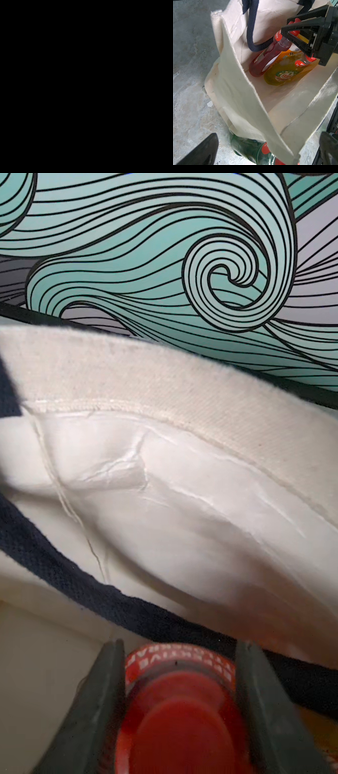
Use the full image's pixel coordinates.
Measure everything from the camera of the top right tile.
Q: Determine whether the gripper is lined up with the yellow-green Fairy bottle @ 283,74 to a tolerance of 30 mm.
A: No
Q: From the wrist camera view, is the red bottle @ 263,62 on the gripper's left side?
A: Yes
Q: How far must the jaws travel forward to reach the level of the yellow-green Fairy bottle @ 283,74 in mm? A rough figure will do.
A: 228
